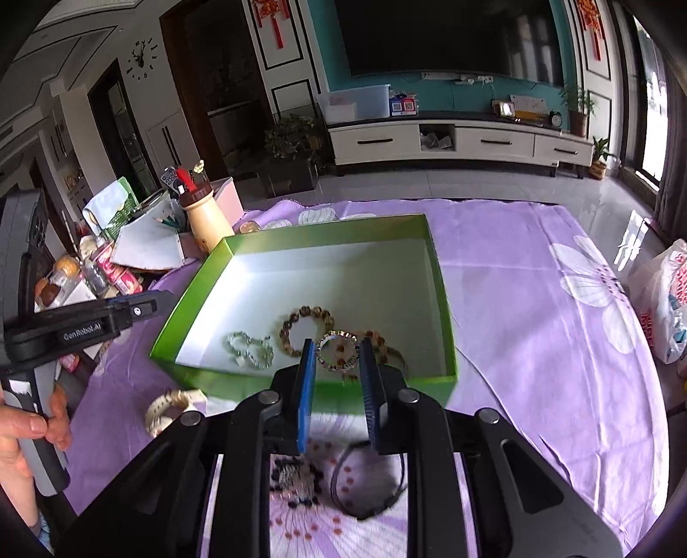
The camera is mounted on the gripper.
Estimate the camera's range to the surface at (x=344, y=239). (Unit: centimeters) 32.7 cm
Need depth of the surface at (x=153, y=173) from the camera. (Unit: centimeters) 239.7 cm
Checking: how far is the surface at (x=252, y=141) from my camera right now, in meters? 3.144 m
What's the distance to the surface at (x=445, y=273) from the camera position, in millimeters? 314 mm
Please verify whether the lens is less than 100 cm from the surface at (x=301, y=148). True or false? false
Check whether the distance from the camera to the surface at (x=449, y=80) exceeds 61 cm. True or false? true
